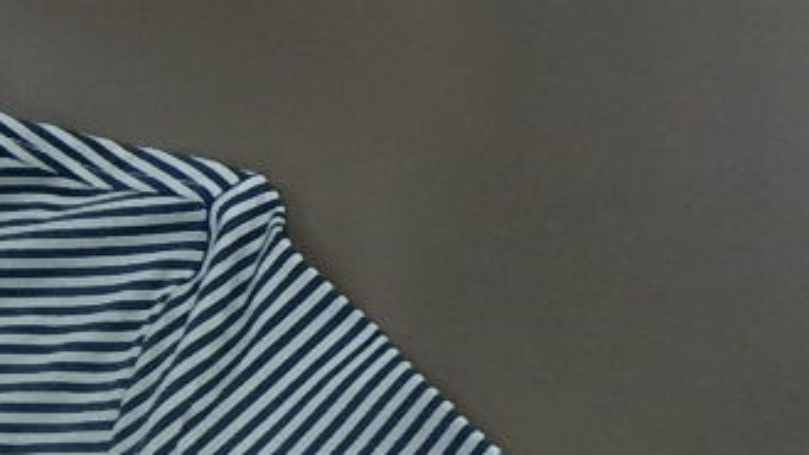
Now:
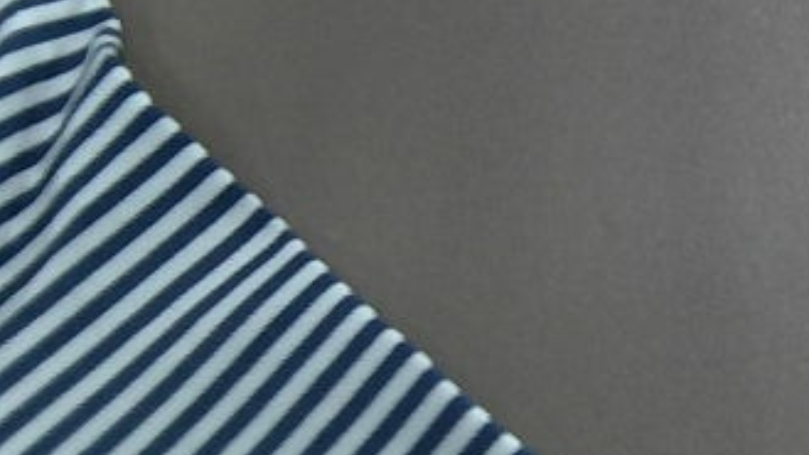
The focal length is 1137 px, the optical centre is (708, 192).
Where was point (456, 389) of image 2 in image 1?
[467, 419]
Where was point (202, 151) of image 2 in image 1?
[330, 285]
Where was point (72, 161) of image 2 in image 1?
[261, 291]
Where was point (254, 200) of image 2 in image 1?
[359, 313]
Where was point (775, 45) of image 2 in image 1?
[656, 212]
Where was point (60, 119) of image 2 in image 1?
[254, 267]
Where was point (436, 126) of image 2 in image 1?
[460, 266]
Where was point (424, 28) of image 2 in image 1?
[454, 205]
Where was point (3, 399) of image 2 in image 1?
[231, 425]
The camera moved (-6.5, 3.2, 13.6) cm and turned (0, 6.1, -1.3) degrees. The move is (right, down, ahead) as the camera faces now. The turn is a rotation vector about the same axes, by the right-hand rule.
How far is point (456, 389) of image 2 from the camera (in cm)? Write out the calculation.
In image 1: (467, 419)
Lens distortion: small
Corrected for the turn = (467, 419) rotated by (0, -6.1, 1.3) degrees = (332, 419)
Disparity in x = 332 − 456 = -124 px
Pixels from centre = 332 − 708 = -376 px
Depth = (focal length × move right − pixels from centre × move ahead) / disparity = (1137 × (-6.5) − (-376) × 13.6) / (-124) = (-7390.5 − (-5113.6)) / (-124) = -2276.9 / (-124) = 18.4 cm
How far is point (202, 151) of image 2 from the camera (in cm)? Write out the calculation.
In image 1: (330, 285)
Lens distortion: small
Corrected for the turn = (330, 285) rotated by (0, -6.1, 1.3) degrees = (188, 279)
Disparity in y = 279 − 151 = 128 px
Pixels from centre = 279 − 192 = 87 px
Depth = (focal length × move down − pixels from centre × move ahead) / disparity = (1137 × 3.2 − 87 × 13.6) / 128 = (3638.4 − 1183.2) / 128 = 2455.2 / 128 = 19.2 cm
